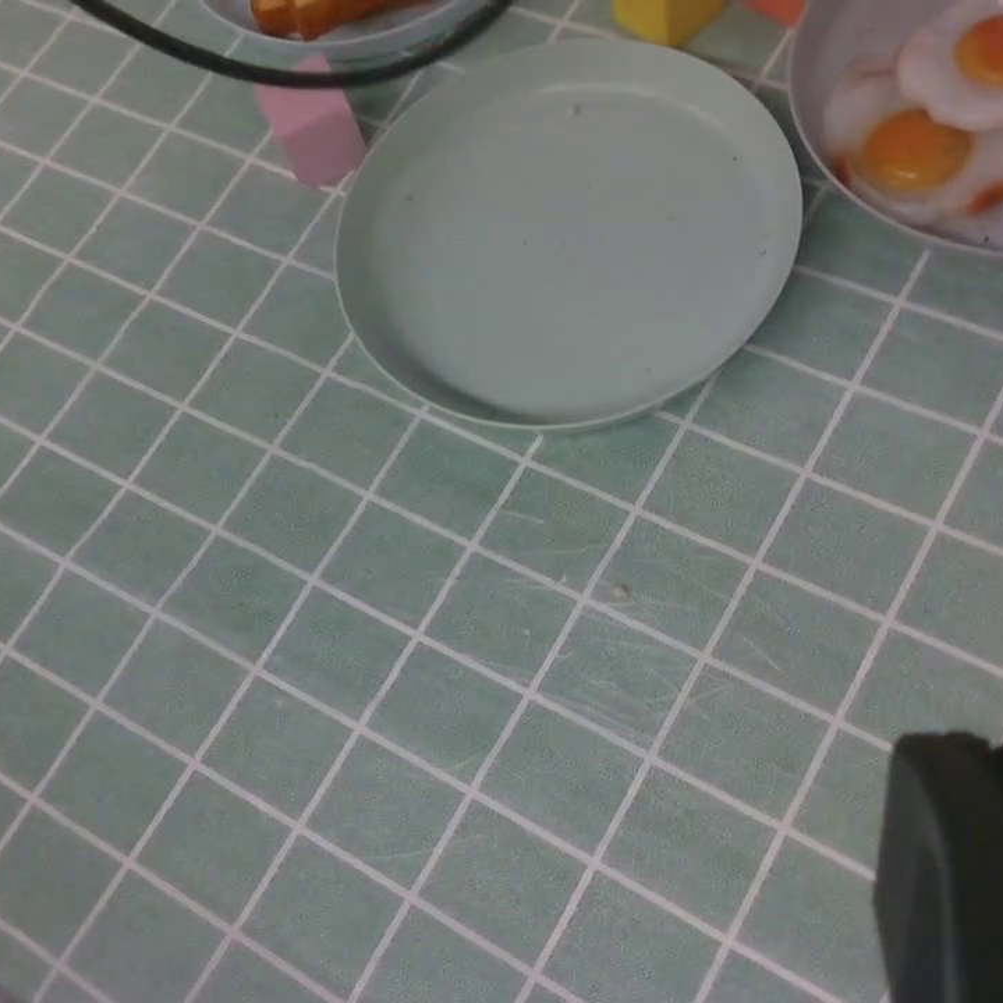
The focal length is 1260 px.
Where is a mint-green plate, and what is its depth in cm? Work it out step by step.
Location: (569, 234)
Endpoints: (337, 282), (800, 189)
Span in pixels = √((800 − 337)² + (282 − 189)²) = 472 px
Physical span ≈ 19.7 cm
Depth = focal length × physical span ÷ span in pixels = 1260 × 19.7 ÷ 472 = 52.6 cm
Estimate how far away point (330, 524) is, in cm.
51.1
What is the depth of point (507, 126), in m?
0.579
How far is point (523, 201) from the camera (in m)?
0.556
